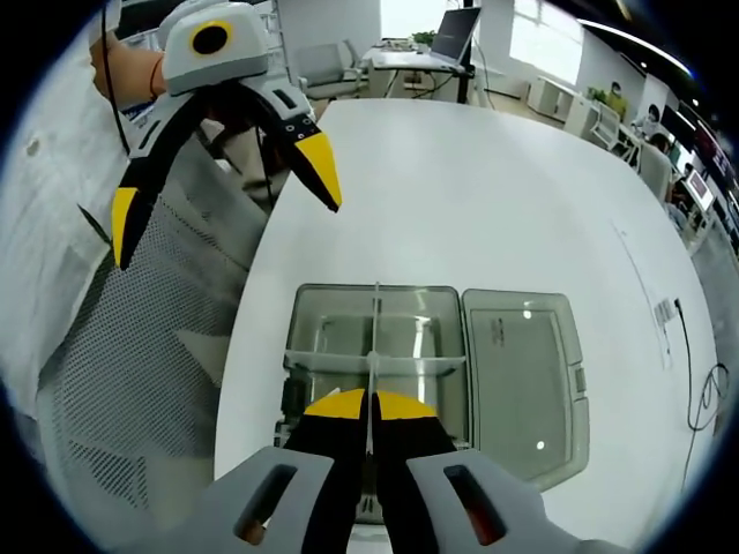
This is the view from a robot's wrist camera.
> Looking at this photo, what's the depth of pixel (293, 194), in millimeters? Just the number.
310
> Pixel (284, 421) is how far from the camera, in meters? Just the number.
0.125
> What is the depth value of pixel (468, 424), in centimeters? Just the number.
12.5
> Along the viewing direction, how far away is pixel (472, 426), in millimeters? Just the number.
123
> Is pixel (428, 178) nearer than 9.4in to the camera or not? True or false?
false
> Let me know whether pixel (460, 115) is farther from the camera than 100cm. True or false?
false
